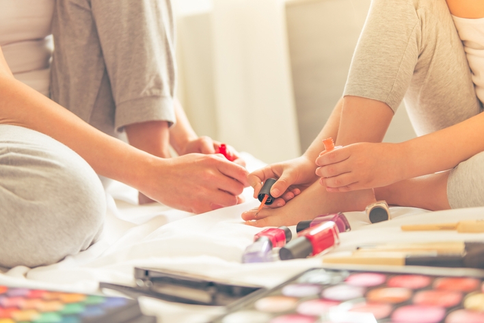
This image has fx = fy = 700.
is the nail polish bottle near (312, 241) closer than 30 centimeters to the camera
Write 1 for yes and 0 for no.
0
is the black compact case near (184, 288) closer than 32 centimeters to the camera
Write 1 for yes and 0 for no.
0
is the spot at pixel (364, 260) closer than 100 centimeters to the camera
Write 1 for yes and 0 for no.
1
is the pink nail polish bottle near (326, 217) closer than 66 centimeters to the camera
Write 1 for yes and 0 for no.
0
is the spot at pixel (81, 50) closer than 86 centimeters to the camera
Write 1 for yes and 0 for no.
0
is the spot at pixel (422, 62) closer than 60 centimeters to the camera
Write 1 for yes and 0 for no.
0
